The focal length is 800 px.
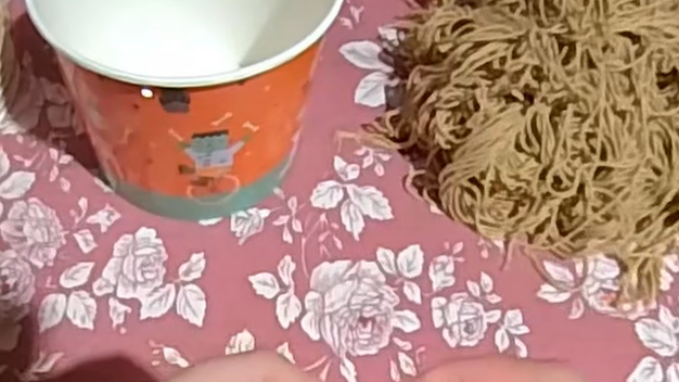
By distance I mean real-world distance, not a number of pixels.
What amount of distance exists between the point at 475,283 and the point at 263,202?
0.133 metres

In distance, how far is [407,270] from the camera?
467 millimetres

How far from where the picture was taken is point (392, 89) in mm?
554

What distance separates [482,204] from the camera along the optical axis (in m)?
0.483

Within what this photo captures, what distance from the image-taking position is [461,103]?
1.583 ft

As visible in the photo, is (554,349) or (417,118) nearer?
(554,349)

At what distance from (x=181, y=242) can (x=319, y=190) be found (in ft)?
0.302

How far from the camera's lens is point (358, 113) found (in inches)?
21.16

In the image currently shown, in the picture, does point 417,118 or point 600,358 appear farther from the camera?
point 417,118

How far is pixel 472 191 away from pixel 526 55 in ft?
0.272

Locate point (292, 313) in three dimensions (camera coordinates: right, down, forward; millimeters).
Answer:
(-27, 68, 445)

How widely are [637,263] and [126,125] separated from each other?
0.300 m

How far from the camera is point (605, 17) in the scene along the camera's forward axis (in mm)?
485

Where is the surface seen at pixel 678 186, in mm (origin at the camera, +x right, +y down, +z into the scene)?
(198, -3, 501)

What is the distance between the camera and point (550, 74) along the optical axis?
1.545 feet

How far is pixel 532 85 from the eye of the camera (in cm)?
47.3

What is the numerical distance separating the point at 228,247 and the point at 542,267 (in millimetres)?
182

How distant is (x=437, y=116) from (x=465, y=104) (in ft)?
0.057

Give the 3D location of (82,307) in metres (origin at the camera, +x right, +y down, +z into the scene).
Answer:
(-0.143, 0.065, 0.431)

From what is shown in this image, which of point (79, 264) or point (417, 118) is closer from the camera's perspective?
point (79, 264)

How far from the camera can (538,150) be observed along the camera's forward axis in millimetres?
472
